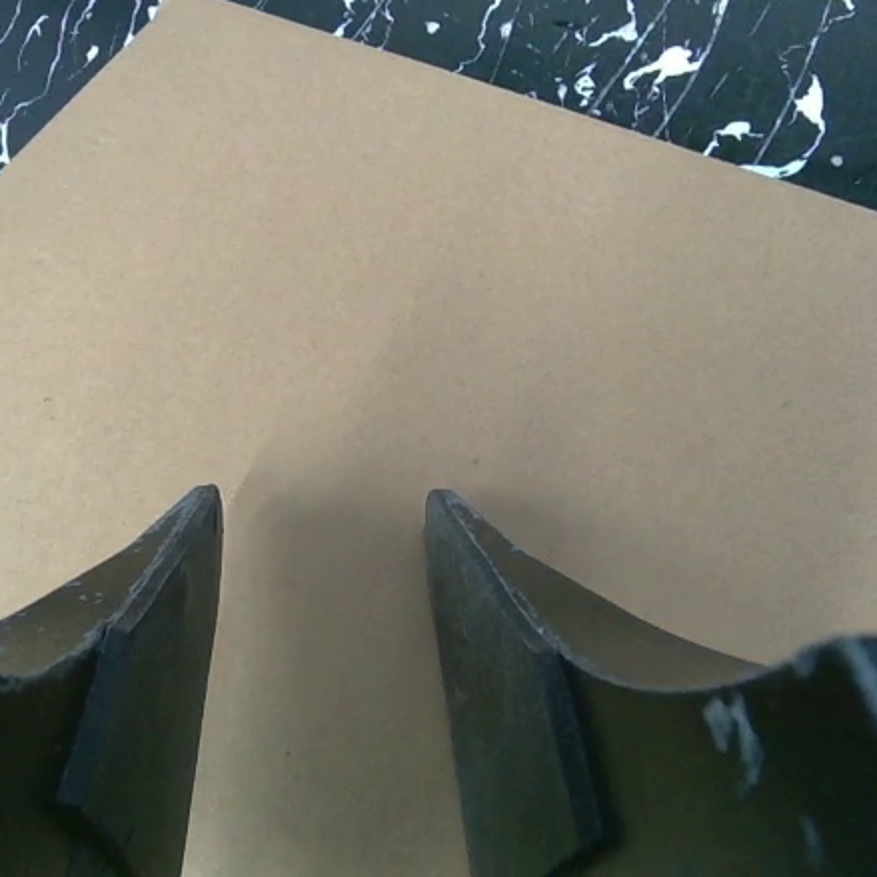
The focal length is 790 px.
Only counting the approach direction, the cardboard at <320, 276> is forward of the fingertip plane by 5.8 centimeters.
